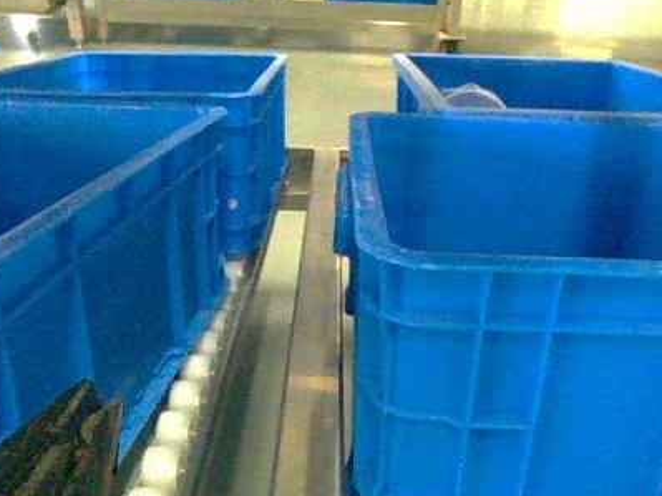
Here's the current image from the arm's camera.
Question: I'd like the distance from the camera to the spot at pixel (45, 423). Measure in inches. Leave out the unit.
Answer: 3.4

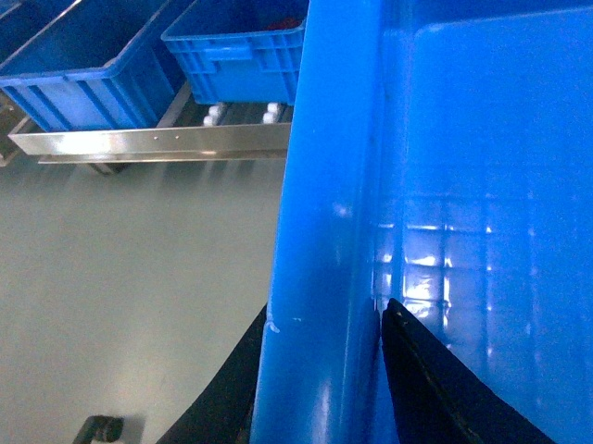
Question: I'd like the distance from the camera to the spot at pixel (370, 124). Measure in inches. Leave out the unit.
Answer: 3.0

